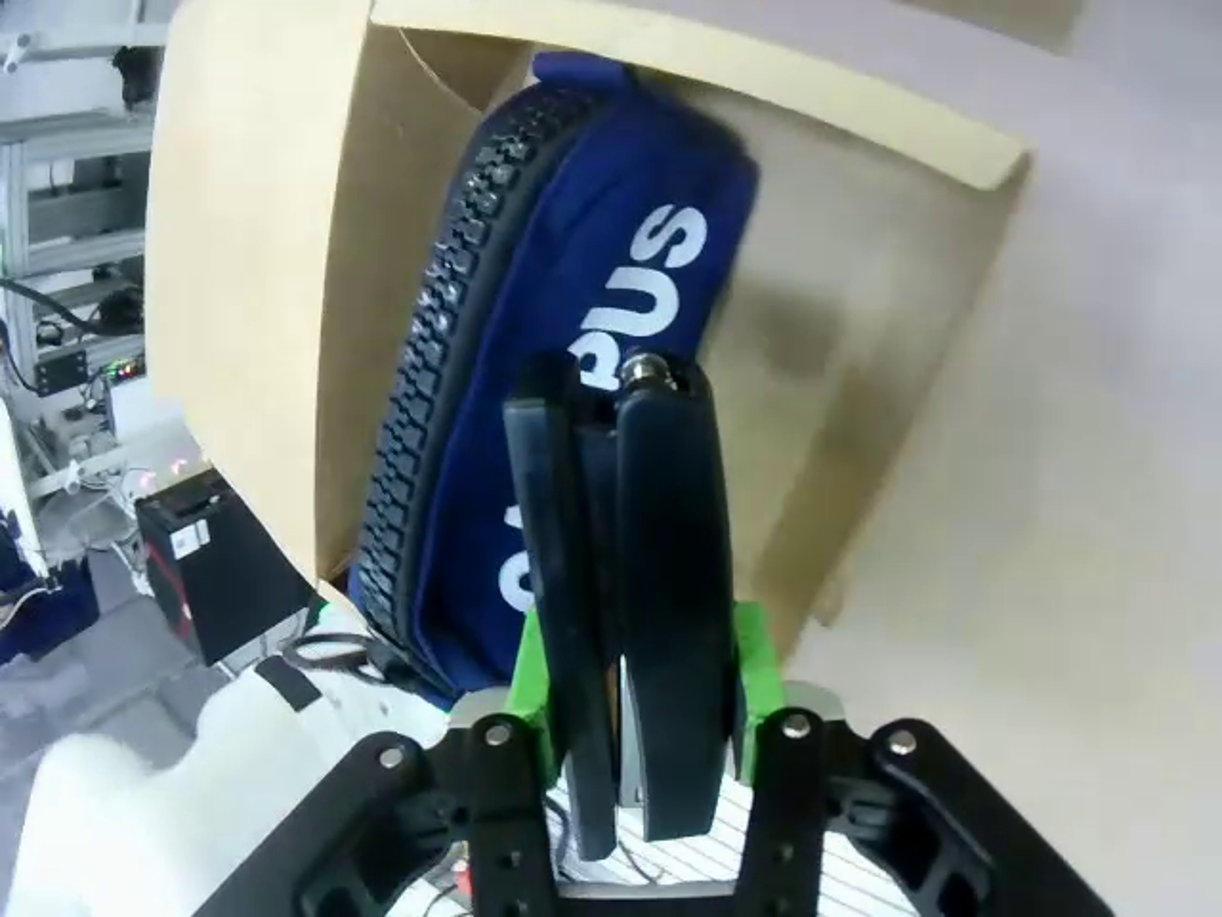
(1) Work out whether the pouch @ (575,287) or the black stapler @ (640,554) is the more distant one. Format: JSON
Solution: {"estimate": "pouch"}
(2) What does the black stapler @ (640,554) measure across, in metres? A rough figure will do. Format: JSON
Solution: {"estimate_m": 0.03}
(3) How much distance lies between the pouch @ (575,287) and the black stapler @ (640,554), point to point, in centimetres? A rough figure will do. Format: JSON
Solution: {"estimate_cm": 10}
